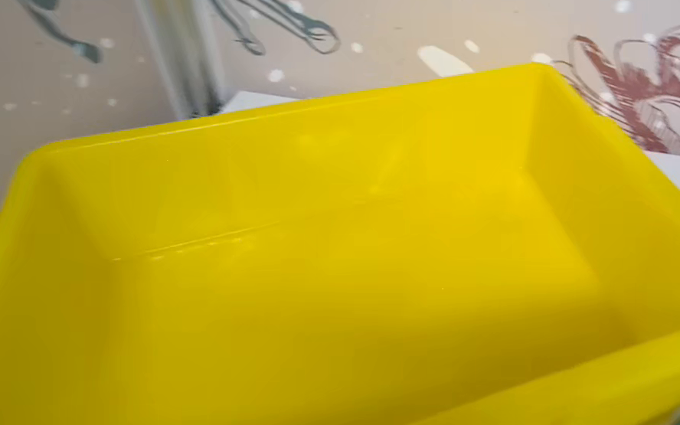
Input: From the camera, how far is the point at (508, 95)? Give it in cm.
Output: 38.2 centimetres.
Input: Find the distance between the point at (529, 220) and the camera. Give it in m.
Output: 0.390 metres.
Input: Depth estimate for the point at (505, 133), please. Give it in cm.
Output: 40.4 centimetres.
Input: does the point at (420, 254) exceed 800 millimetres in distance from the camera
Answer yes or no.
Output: No.
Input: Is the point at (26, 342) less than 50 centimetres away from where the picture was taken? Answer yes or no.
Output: Yes.
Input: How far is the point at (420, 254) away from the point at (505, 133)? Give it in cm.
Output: 11.9 centimetres.
